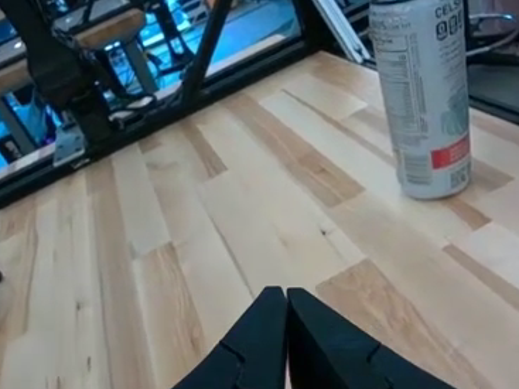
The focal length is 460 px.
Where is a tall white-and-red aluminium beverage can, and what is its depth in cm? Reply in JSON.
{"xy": [422, 85], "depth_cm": 30.0}
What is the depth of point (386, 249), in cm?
33.6
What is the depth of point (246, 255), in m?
0.386
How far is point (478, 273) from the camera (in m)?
0.294
